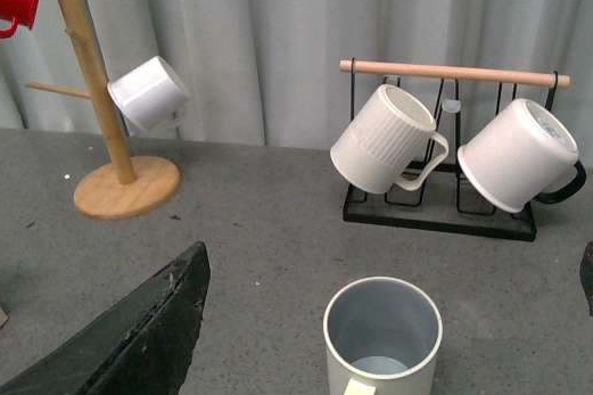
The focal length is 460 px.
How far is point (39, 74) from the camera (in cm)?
69.2
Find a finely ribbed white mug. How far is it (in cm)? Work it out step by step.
Pixel: (383, 139)
Endpoints: (360, 189), (424, 107)
Size in the image = sqrt((424 - 360)^2 + (189 - 107)^2) = 104 px
Physical size ≈ 11.4 cm
Depth = focal length * physical size / size in the image = 460 * 11.4 / 104 = 50.4 cm
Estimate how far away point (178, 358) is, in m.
0.084
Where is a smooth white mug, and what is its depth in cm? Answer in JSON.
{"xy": [518, 155], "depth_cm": 44.0}
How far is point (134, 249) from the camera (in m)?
0.506
